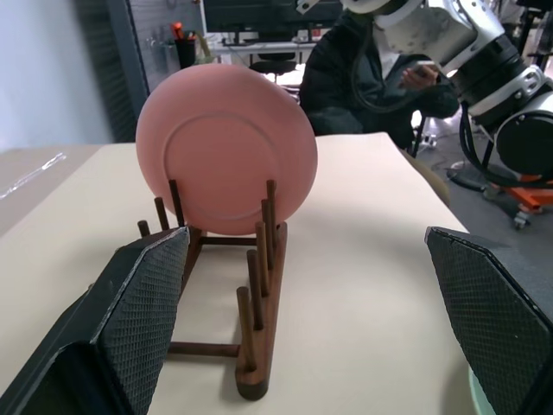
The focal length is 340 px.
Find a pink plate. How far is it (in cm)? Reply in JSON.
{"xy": [219, 130], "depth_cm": 31.8}
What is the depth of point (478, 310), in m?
0.08
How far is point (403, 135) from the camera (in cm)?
116.2
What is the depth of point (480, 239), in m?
0.08
